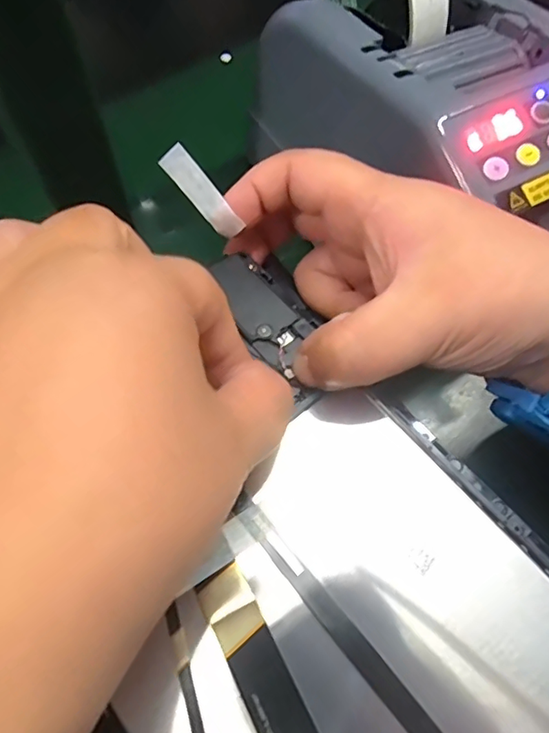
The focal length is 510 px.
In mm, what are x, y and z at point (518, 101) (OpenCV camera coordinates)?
(99, -107, 205)

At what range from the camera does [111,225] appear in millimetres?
141

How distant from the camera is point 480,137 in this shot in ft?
0.65

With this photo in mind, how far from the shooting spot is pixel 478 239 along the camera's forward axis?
15.1cm

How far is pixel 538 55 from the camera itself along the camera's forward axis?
0.768 feet

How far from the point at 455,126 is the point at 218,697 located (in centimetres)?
20.9

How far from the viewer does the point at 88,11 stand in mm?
812

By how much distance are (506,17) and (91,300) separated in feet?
0.84

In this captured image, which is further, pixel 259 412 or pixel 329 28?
pixel 329 28

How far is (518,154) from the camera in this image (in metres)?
0.20

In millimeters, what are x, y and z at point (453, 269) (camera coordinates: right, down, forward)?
(51, -28, 144)

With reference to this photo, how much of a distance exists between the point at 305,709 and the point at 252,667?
16mm

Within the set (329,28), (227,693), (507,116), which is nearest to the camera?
(227,693)

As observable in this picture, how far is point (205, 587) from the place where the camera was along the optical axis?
0.14 m

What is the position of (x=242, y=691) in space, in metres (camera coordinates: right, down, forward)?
(-0.008, 0.082, 0.128)

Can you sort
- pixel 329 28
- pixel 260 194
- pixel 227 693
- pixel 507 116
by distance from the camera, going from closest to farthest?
1. pixel 227 693
2. pixel 260 194
3. pixel 507 116
4. pixel 329 28

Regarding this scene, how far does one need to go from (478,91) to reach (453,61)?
0.02 metres

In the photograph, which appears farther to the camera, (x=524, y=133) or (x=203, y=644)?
(x=524, y=133)

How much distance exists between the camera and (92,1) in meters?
0.80

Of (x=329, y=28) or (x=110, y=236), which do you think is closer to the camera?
(x=110, y=236)

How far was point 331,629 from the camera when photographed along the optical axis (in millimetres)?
136

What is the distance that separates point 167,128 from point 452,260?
0.39m

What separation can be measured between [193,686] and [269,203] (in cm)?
15.0
